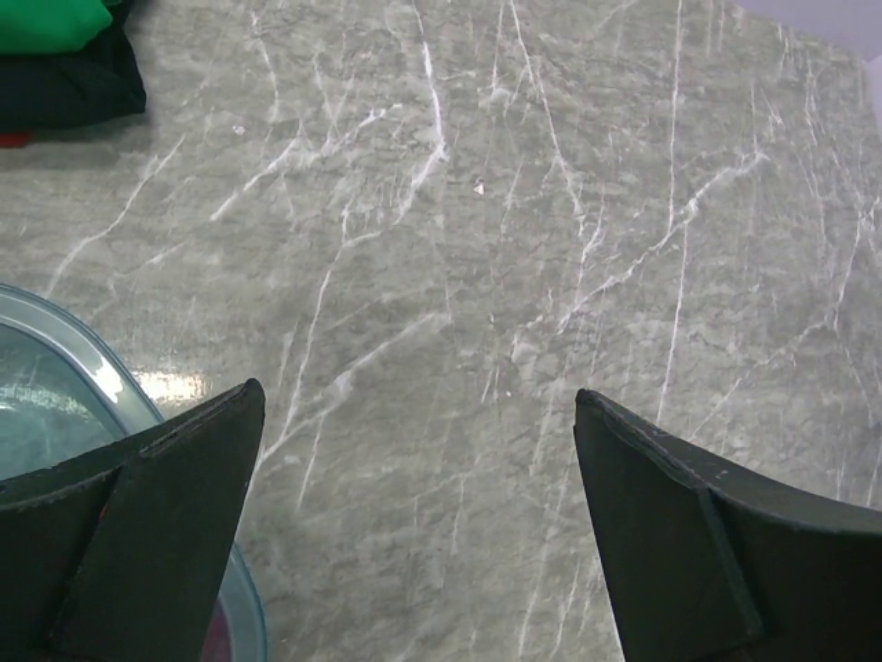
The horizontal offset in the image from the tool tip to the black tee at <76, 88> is 18 cm to the left.
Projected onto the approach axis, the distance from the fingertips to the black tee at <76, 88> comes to 18 cm.
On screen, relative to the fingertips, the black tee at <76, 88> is higher.
